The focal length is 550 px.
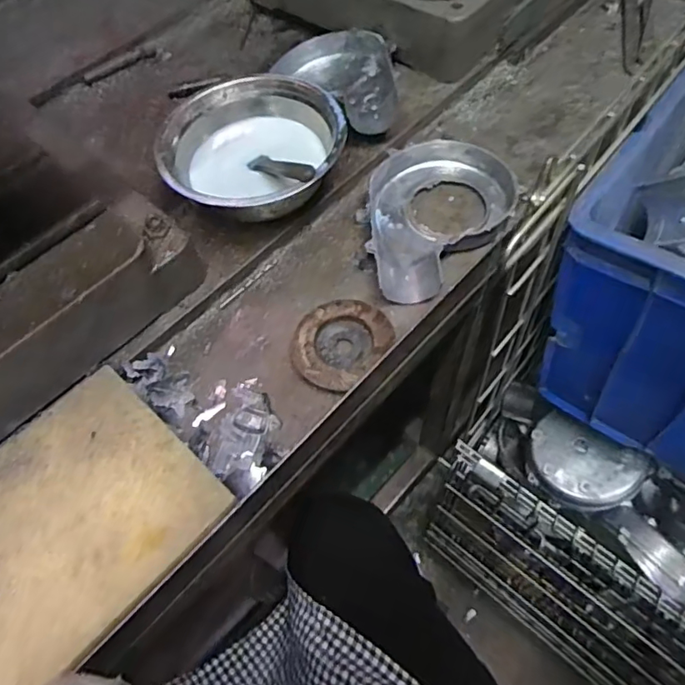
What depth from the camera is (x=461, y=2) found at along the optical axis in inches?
24.85

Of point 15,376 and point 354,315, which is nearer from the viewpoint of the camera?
point 15,376

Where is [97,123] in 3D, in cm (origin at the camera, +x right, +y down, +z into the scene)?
(-32.0, -28.6, 72.1)

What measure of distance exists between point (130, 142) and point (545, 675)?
3.604ft

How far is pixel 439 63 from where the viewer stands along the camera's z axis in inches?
26.31

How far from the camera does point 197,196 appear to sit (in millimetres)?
540

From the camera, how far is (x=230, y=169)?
597 mm

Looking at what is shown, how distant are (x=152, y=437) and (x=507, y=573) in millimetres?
718

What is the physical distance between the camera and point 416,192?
0.614 m

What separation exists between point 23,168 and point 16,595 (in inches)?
15.30

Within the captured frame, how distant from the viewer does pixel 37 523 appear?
420 millimetres

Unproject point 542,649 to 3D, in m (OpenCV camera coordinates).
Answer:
(0.359, 0.550, 0.988)

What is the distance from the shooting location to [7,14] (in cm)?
88.4

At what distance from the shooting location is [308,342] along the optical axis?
0.516m

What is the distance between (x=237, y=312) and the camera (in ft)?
1.825

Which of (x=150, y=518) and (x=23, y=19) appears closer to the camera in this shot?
(x=150, y=518)

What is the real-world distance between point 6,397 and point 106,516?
13.4 cm

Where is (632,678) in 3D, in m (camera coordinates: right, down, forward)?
(0.451, 0.522, 0.856)

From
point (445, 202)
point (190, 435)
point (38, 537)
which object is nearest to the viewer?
point (38, 537)

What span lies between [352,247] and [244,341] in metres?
0.153

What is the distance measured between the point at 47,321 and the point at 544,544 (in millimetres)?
622

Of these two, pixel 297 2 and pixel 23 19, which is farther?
pixel 23 19

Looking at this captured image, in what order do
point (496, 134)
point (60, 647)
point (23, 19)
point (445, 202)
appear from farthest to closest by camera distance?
1. point (23, 19)
2. point (496, 134)
3. point (445, 202)
4. point (60, 647)
